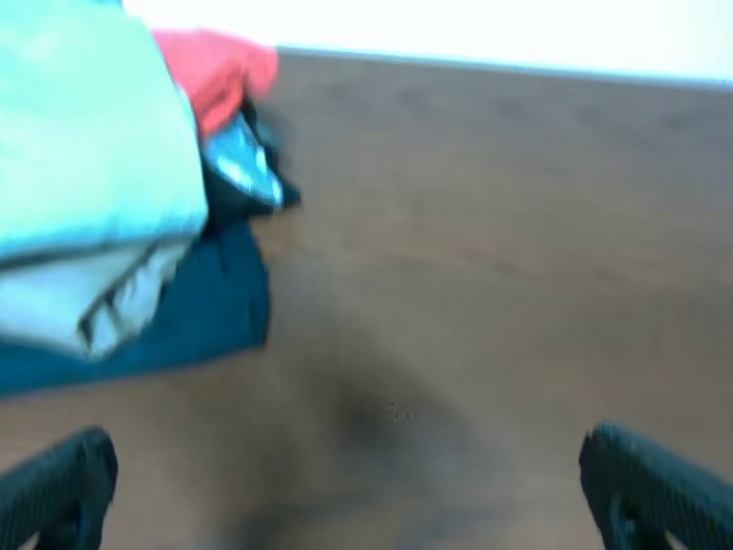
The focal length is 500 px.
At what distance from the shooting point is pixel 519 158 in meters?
0.504

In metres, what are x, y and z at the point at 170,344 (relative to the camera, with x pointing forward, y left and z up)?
(0.301, 0.121, -0.043)

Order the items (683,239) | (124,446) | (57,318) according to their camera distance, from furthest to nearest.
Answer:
(683,239), (124,446), (57,318)

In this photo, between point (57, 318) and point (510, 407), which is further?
point (510, 407)

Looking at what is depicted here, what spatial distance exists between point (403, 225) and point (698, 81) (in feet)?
1.578

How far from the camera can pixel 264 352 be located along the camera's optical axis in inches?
13.44

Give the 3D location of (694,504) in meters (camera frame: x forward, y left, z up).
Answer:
(0.068, -0.044, -0.031)

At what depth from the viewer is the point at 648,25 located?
584 millimetres

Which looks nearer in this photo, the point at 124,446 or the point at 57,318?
the point at 57,318

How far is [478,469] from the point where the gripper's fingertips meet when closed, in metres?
0.235

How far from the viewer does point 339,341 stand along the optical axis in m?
0.352

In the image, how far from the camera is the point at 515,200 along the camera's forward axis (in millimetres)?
463

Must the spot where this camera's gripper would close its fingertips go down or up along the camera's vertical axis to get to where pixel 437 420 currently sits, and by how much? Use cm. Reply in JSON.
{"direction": "down", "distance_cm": 6.0}

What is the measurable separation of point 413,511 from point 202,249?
21.8 centimetres

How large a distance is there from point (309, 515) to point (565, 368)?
7.91 inches

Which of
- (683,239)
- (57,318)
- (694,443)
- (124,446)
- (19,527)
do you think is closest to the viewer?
(19,527)

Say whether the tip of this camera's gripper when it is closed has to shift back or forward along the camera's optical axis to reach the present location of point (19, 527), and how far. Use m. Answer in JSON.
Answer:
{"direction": "back", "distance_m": 0.028}

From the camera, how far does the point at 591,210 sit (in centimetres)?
46.3

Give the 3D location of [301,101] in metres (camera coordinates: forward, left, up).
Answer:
(0.541, 0.072, 0.190)

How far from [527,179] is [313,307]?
0.254 metres

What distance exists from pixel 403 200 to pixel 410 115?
0.137 m

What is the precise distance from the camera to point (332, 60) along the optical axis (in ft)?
1.971

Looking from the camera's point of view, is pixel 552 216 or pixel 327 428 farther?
pixel 552 216

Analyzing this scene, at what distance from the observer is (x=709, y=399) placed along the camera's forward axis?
1.139 feet

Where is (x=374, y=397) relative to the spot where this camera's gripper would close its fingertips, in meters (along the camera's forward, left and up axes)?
(0.232, -0.009, -0.047)

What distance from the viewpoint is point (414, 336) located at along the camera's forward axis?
0.360 metres

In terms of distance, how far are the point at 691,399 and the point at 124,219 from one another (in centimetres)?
38.7
